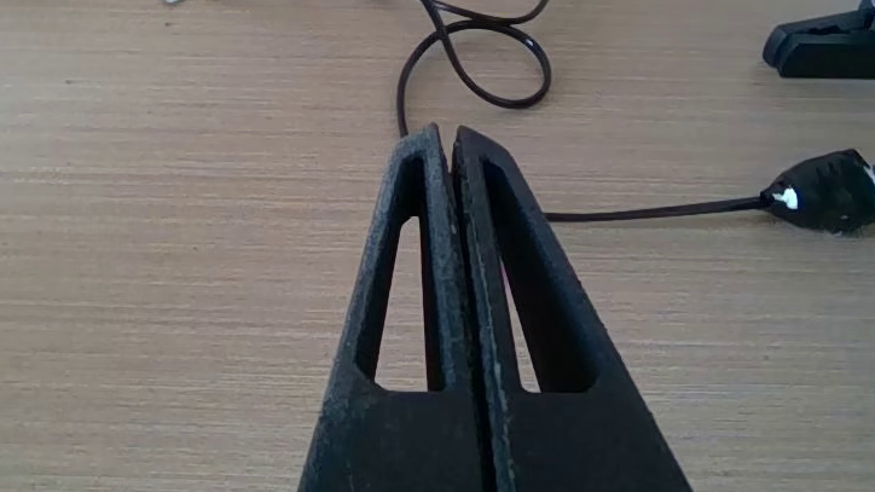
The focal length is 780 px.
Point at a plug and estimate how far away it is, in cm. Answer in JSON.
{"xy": [828, 196], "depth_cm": 30.8}
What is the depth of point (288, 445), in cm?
25.1
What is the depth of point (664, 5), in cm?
42.0
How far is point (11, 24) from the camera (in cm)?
40.2
